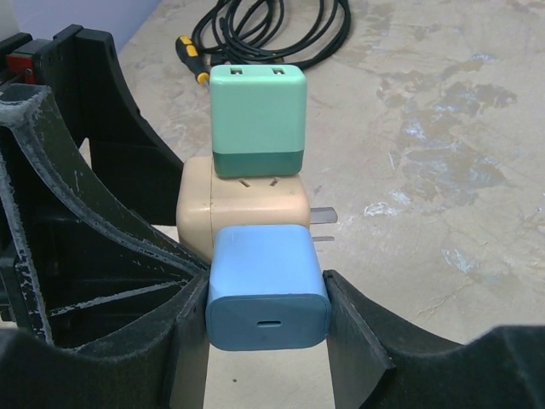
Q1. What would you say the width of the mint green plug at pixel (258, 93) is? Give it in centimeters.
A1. 3.9 centimetres

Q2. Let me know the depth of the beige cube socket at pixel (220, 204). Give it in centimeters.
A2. 15.7 centimetres

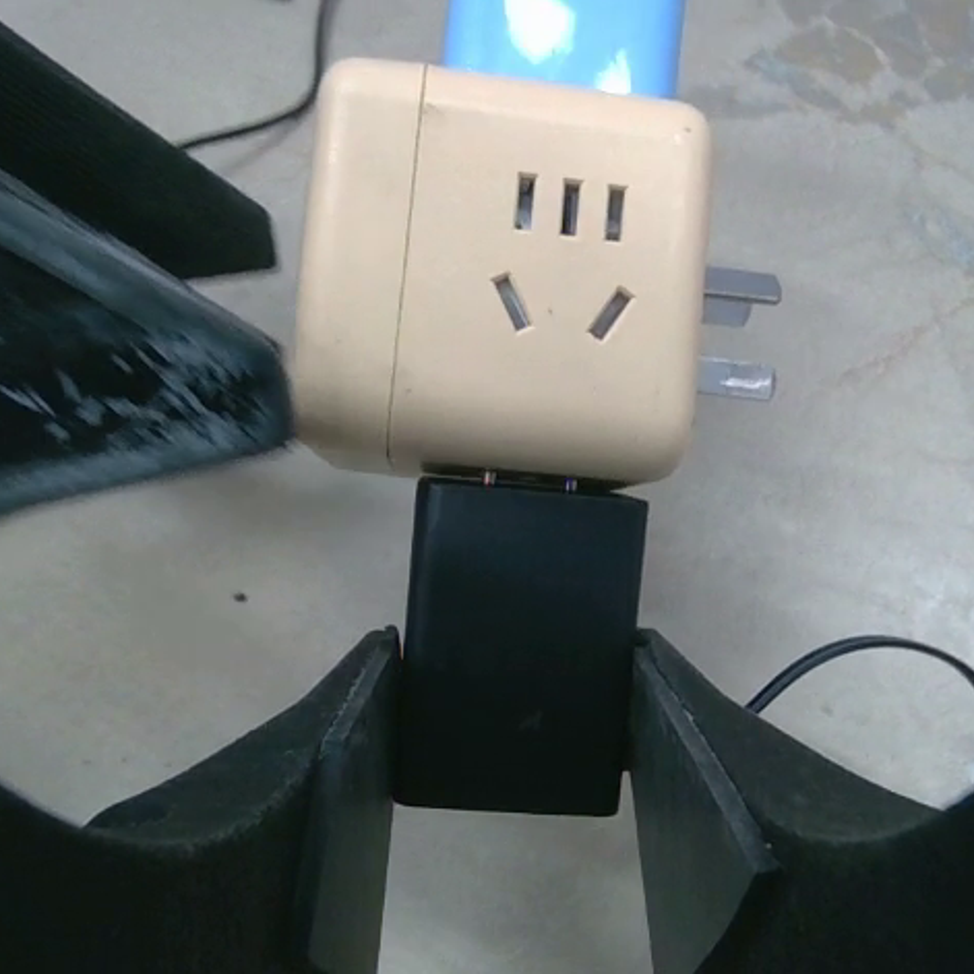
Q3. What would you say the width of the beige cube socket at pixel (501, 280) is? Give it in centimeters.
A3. 5.4 centimetres

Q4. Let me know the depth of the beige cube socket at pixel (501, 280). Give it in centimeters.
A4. 12.2 centimetres

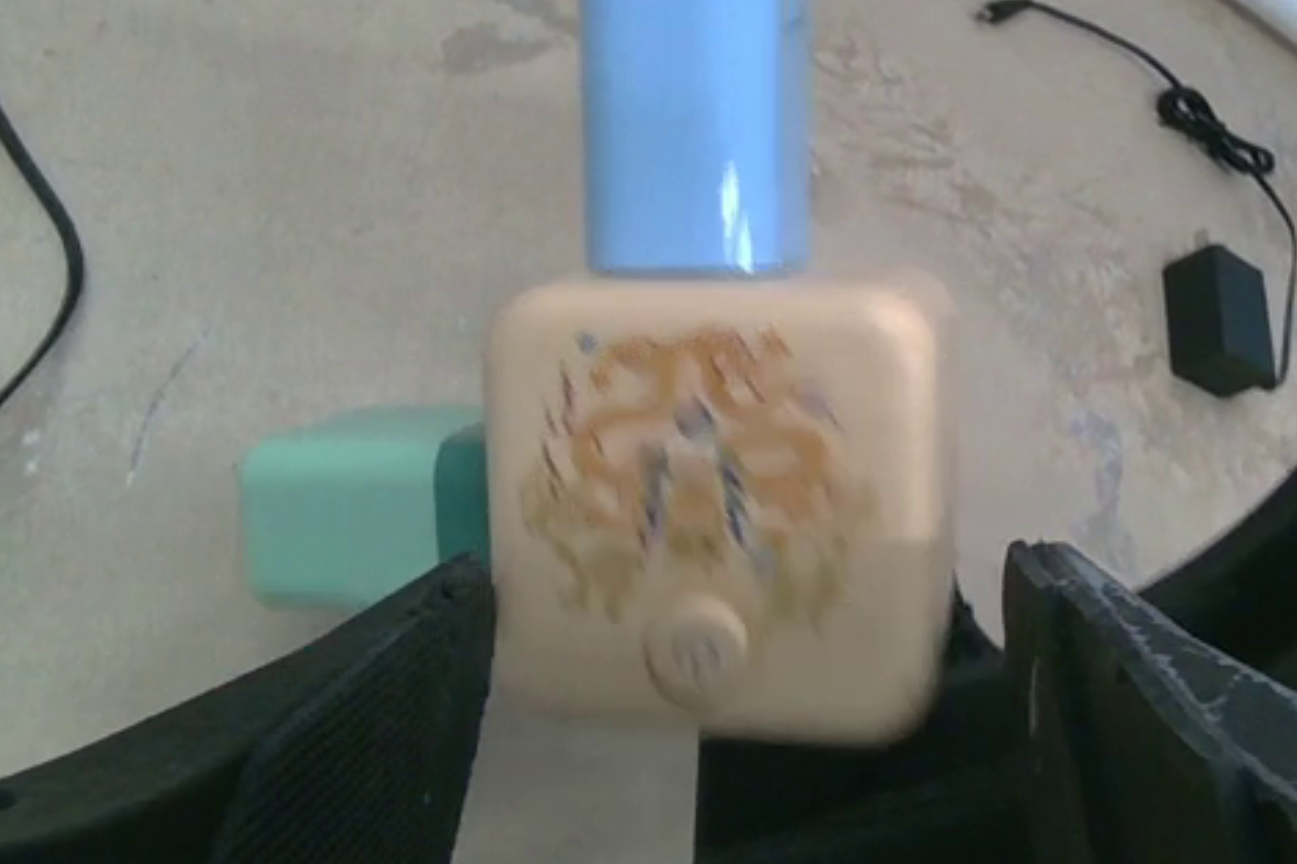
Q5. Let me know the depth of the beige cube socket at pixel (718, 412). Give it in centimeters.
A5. 14.0 centimetres

